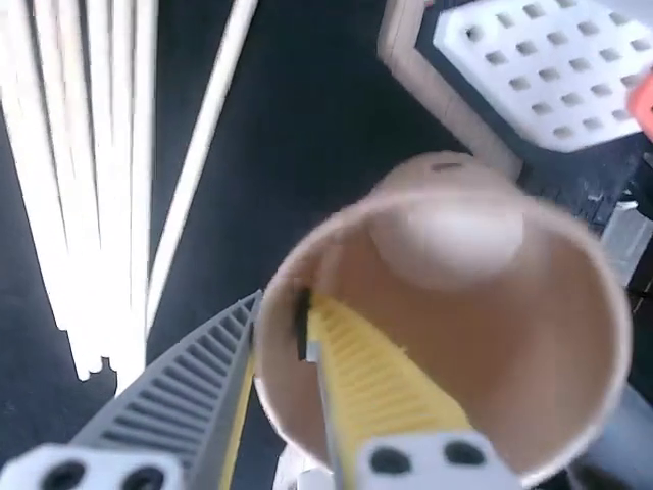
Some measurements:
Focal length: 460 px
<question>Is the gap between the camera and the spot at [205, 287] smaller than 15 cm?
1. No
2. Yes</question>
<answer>1</answer>
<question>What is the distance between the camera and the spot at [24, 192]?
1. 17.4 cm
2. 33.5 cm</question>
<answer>1</answer>
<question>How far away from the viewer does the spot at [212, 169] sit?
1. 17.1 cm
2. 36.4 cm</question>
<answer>1</answer>
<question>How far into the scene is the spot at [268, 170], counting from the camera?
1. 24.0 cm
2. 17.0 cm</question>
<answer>2</answer>
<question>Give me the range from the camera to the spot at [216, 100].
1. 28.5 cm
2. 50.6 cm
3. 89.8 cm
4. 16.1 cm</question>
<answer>4</answer>
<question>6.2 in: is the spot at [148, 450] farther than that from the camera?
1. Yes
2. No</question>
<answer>2</answer>
